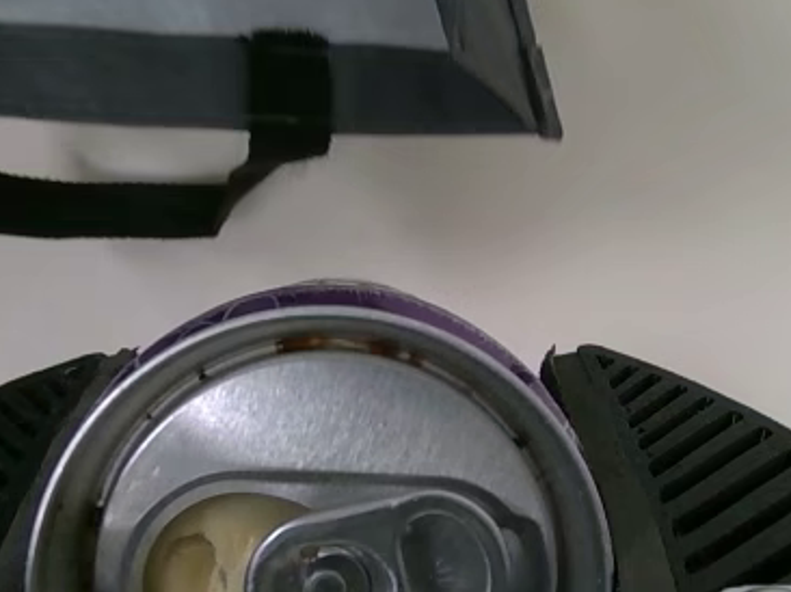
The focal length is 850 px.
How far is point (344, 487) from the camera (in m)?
0.084
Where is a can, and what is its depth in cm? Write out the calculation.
Pixel: (323, 558)
Edge pixels: (29, 559), (610, 559)
Span in the image = 610 - 29 = 581 px
True span ≈ 5.5 cm
Depth = focal length · true span / span in the image = 850 · 5.5 / 581 = 8.0 cm
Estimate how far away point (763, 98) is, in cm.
41.3
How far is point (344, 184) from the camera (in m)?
0.382
